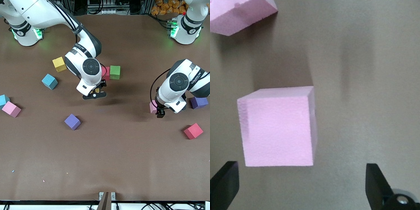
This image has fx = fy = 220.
The off-center distance of the pink foam cube located at (278, 127) from the gripper centerline is 0.02 meters to the left.
Looking through the wrist camera, the vertical separation between the gripper's forward line and the pink foam cube located at (278, 127) is 0.03 meters up.
